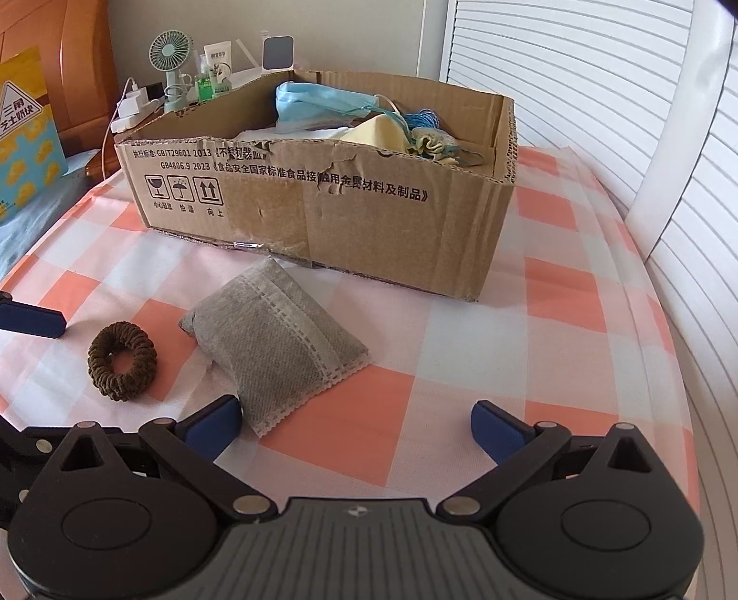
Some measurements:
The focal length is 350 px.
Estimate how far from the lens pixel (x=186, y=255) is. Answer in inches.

8.7

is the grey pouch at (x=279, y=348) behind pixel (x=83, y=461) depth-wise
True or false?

True.

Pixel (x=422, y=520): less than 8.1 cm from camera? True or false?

True.

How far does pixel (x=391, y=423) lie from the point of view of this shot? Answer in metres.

0.149

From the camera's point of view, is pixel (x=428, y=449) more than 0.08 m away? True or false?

True.

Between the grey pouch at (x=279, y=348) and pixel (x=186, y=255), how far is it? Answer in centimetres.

11.9

